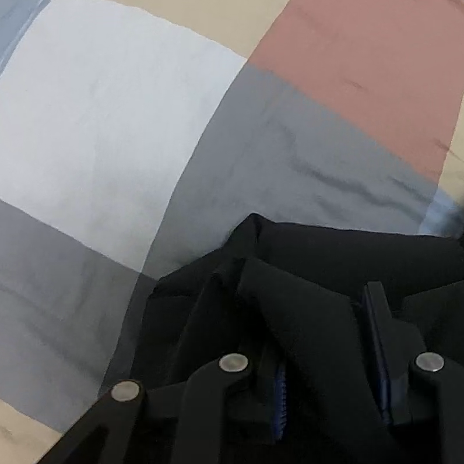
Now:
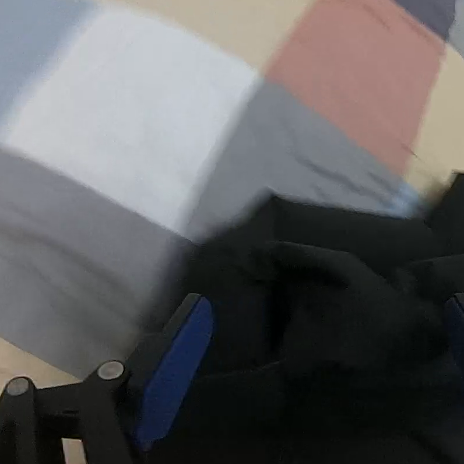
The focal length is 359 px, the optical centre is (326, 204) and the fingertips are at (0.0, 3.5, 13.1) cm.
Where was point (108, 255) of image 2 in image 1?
[59, 297]
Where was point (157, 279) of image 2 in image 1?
[114, 325]
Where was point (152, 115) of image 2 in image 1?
[108, 123]
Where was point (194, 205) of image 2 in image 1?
[158, 233]
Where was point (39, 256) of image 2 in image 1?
out of view
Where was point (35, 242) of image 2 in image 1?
out of view
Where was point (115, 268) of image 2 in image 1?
[67, 311]
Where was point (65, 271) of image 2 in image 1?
[21, 315]
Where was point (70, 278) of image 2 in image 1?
[28, 323]
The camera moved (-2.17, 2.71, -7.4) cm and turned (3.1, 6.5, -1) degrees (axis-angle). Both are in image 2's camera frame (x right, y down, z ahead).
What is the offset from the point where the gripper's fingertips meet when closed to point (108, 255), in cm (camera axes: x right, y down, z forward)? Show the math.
Match in image 1: (59, 297)
Lens distortion: too large to triangulate
Estimated depth ≈ 22.0 cm
Right of the camera ≈ -15.6 cm
Down from the camera ≈ 3.7 cm
From the fingertips = (right, down, depth) - fingertips = (-15.6, 3.7, 22.0) - (0.0, 3.5, 13.1) = (-15.6, 0.2, 8.9) cm
Between the fingers? no
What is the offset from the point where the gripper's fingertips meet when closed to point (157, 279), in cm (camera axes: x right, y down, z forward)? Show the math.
Match in image 1: (114, 325)
Lens distortion: too large to triangulate
Estimated depth ≈ 23.6 cm
Right of the camera ≈ -12.3 cm
Down from the camera ≈ 5.5 cm
From the fingertips = (right, down, depth) - fingertips = (-12.3, 5.5, 23.6) - (0.0, 3.5, 13.1) = (-12.3, 2.0, 10.5) cm
Between the fingers? no
